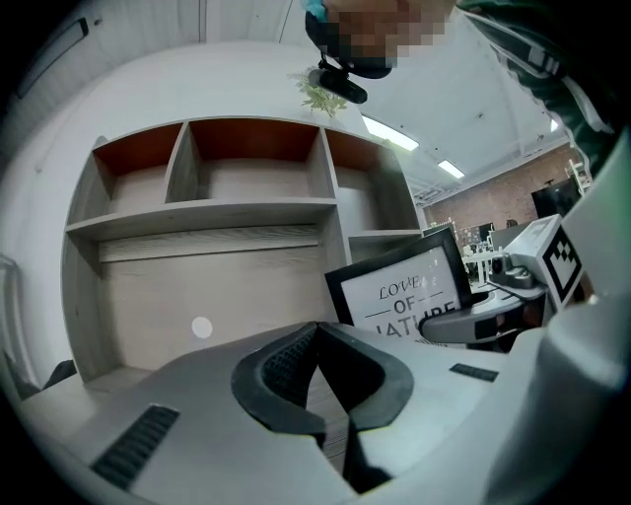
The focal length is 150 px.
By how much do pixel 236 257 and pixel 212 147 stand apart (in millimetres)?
299

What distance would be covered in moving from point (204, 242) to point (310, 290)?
0.28 metres

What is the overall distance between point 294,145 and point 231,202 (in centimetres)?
26.9

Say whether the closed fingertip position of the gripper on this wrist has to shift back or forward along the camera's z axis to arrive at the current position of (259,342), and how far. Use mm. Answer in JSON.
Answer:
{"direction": "back", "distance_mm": 34}

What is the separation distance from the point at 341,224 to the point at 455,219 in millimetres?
5917

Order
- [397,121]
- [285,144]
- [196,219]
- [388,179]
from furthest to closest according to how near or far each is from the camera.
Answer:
[397,121] → [388,179] → [285,144] → [196,219]

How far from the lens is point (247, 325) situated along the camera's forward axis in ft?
1.01

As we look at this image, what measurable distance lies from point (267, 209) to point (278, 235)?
0.337ft

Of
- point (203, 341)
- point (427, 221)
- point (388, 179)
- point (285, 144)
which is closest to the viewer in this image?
point (203, 341)

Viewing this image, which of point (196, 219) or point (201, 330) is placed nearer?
point (196, 219)

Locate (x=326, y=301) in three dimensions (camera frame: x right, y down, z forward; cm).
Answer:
(2.5, 13.5, 38.0)

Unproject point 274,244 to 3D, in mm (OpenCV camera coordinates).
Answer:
(-103, -14, 351)

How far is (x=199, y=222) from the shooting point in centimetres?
25.1

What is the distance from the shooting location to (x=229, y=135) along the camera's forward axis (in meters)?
0.28

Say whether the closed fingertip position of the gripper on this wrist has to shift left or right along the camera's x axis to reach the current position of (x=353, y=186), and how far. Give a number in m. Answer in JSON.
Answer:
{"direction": "right", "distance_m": 0.117}

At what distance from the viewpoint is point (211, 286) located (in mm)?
293

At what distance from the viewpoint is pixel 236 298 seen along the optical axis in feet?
1.01

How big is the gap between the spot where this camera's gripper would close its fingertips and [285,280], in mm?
259

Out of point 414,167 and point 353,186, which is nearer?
point 353,186

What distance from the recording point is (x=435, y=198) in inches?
173.15

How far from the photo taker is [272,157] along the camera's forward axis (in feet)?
1.28

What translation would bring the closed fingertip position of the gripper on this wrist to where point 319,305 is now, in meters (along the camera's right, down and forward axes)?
(-0.001, 0.090, 0.263)

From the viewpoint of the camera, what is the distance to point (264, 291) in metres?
0.33

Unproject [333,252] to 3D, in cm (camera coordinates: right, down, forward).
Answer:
(3.4, 0.6, 30.7)

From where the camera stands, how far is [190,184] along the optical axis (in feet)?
0.88

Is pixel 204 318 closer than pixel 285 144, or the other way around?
pixel 204 318

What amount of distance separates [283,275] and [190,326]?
25.7 cm
